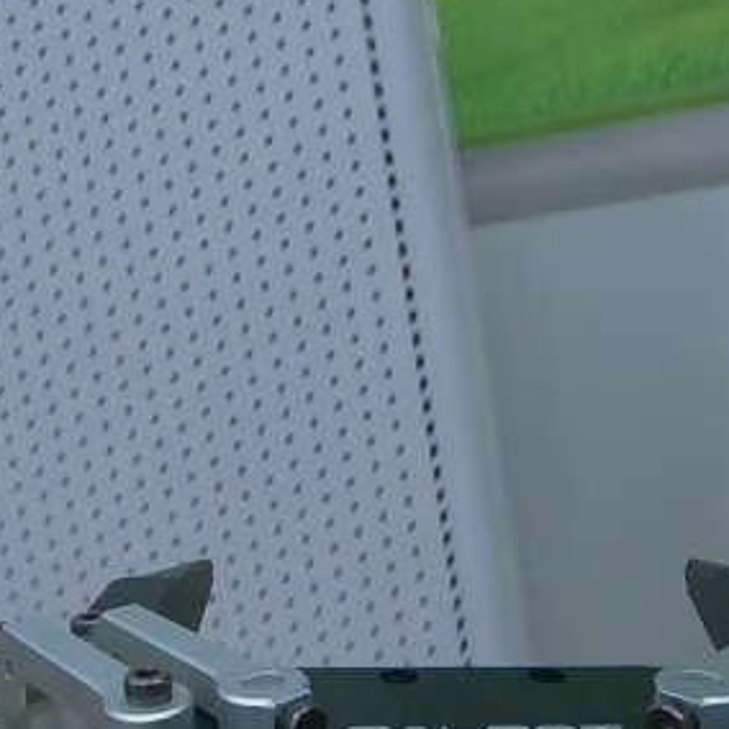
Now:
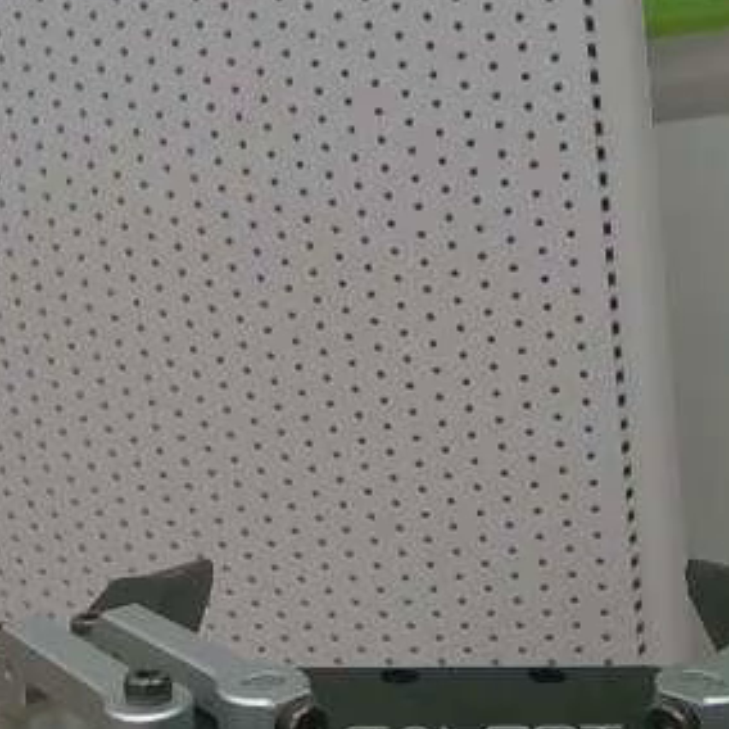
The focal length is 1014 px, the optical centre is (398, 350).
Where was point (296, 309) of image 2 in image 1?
[138, 421]
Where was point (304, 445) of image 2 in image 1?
[153, 550]
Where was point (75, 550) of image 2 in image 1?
out of view
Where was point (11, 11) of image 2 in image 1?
out of view
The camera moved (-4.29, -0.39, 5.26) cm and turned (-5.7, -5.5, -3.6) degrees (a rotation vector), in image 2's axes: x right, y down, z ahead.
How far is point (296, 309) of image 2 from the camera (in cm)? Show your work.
Same point in image 1: (138, 421)
Lens distortion: small
With the camera's turn undone = (138, 421) rotated by (5.7, 5.5, 3.6) degrees = (239, 306)
Parallax in x = 239 - 296 = -57 px
Pixels from centre = 239 - 398 = -159 px
Depth = (focal length * move right - pixels from centre * move ahead) / parallax = (1014 * (-4.29) - (-159) * 5.26) / (-57) = (-4350.06 - (-836.34)) / (-57) = -3513.72 / (-57) = 61.6 cm
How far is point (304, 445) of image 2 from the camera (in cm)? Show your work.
Same point in image 1: (153, 550)
Lens distortion: small
With the camera's turn undone = (153, 550) rotated by (5.7, 5.5, 3.6) degrees = (248, 432)
Parallax in x = 248 - 304 = -56 px
Pixels from centre = 248 - 398 = -150 px
Depth = (focal length * move right - pixels from centre * move ahead) / parallax = (1014 * (-4.29) - (-150) * 5.26) / (-56) = (-4350.06 - (-789)) / (-56) = -3561.06 / (-56) = 63.6 cm
